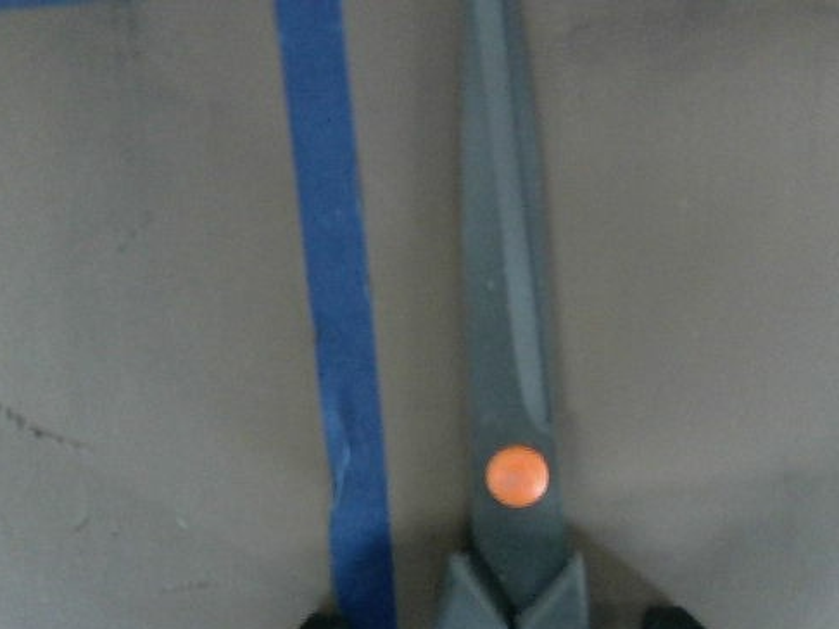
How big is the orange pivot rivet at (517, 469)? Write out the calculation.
Actual size: about 1.0 cm
Endpoints: (517, 444), (517, 507)
Size in the image = 507 - 444 = 63 px
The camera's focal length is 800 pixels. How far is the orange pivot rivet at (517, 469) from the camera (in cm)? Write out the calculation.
Distance = focal length * actual size / size in the image = 800 * 1.0 / 63 = 12.7 cm
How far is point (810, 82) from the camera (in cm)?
12.5
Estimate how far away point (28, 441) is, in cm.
13.3
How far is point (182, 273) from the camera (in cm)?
12.8
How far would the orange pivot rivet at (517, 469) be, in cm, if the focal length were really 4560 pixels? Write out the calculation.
Distance = focal length * actual size / size in the image = 4560 * 1.0 / 63 = 72.4 cm
